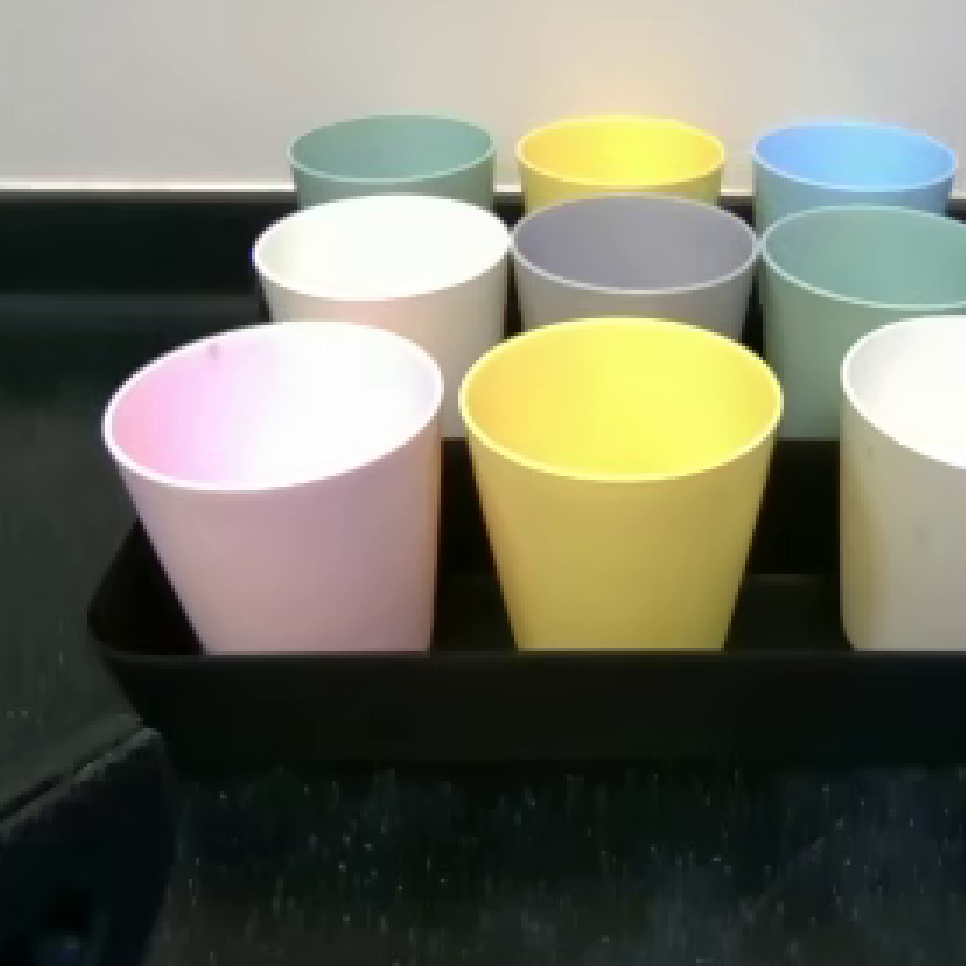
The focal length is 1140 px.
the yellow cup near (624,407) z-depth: 0.29 m.
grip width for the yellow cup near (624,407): 0.06 m.
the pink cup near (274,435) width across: 0.07 m.
